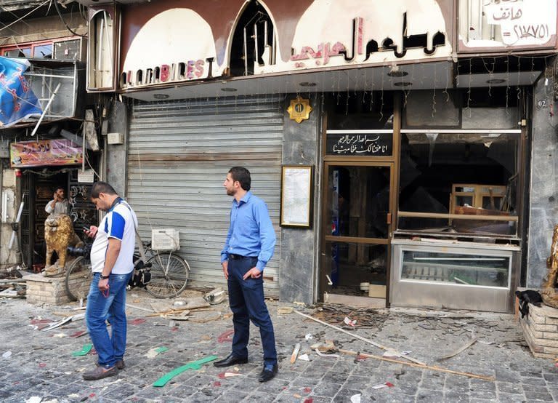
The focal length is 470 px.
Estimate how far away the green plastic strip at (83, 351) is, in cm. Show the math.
Opposite edges: (74, 356), (92, 344)
Real span ≈ 25.4 cm
Span in the image = sqrt((92 - 74)^2 + (356 - 344)^2) = 22 px
Depth = focal length * real span / span in the image = 470 * 25.4 / 22 = 542.6 cm
